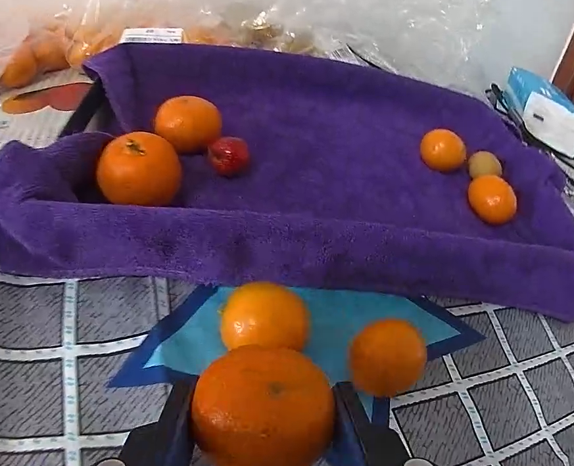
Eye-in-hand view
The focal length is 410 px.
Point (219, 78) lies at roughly 11.9 inches from the camera.
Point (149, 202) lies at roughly 7.2 inches from the camera.
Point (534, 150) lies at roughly 11.1 inches from the camera.
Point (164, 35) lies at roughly 12.3 inches from the camera.
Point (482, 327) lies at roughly 7.7 inches from the camera.
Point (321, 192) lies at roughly 9.3 inches from the camera.
